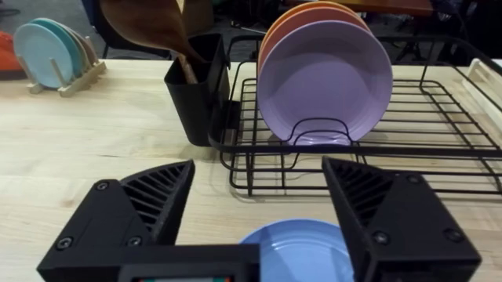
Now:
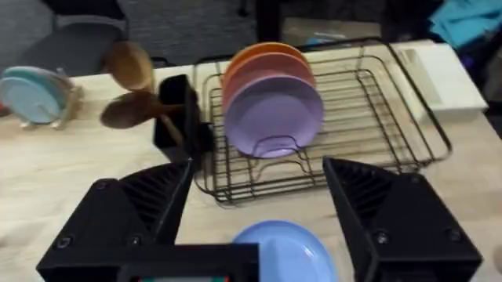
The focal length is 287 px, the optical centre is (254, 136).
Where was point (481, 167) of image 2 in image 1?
out of view
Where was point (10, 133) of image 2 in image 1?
[14, 94]
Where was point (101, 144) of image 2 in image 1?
[106, 114]
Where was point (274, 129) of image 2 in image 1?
[321, 110]
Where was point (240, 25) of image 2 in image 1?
hidden
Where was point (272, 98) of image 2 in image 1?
[324, 62]
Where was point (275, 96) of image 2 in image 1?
[329, 61]
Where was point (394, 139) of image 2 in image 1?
hidden
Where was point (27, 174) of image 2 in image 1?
[10, 131]
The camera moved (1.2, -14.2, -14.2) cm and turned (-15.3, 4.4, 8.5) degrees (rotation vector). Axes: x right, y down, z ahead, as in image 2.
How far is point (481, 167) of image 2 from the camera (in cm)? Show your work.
Same point in image 1: out of view, so can't triangulate
Depth by eye ≈ 52.7 cm
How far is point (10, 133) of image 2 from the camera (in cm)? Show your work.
Same point in image 1: (14, 94)
Lens distortion: small
Corrected for the turn = (14, 94) rotated by (15.3, -4.4, -8.5) degrees = (-54, 49)
Disparity in y = 49 − 133 = -84 px
Pixels from centre = 49 − 136 = -87 px
Depth = (focal length × move down − pixels from centre × move ahead) ÷ disparity = (287 × (-14.2) − (-87) × (-14.2)) ÷ (-84) = (-4075.4 − 1235.4) ÷ (-84) = -5310.8 ÷ (-84) = 63.2 cm
